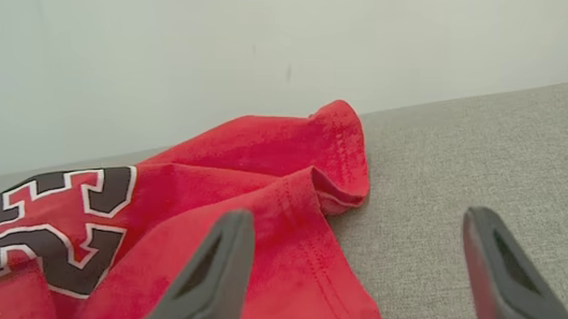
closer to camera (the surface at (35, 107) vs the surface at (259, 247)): The surface at (259, 247).
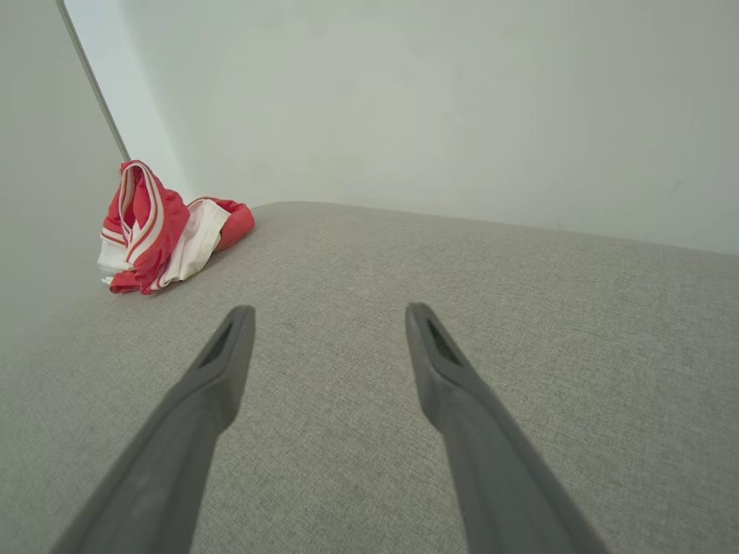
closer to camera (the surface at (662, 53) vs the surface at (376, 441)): The surface at (376, 441).
